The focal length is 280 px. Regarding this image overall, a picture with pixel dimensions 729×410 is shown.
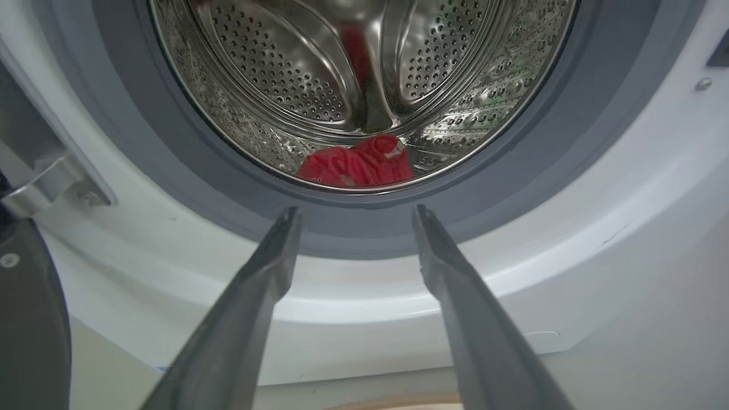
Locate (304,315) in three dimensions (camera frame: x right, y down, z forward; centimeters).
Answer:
(-6.0, 12.3, 29.3)

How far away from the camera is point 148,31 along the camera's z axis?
7.24 inches

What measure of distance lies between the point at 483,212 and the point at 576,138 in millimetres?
82

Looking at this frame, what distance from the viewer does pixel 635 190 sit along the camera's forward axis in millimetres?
219

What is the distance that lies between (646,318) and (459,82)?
1.857ft

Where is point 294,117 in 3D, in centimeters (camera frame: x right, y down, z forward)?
(-13.8, -16.4, 56.9)

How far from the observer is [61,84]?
140mm

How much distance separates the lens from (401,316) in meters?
0.303

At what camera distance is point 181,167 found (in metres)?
0.183

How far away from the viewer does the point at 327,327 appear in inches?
12.22

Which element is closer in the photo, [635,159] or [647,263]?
[635,159]

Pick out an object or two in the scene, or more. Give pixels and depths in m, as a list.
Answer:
- red garment (356, 165): 0.410 m
- grey gasket (540, 142): 0.218 m
- steel drum (274, 85): 0.526 m

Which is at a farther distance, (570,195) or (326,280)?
(326,280)

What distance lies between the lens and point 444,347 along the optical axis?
38.7 cm

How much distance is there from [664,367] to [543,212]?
48.7 centimetres

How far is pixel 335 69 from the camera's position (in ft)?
1.677

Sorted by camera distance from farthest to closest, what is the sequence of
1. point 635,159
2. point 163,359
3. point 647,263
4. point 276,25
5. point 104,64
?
point 276,25 → point 163,359 → point 647,263 → point 635,159 → point 104,64

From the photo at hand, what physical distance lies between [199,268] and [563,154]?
0.310 meters
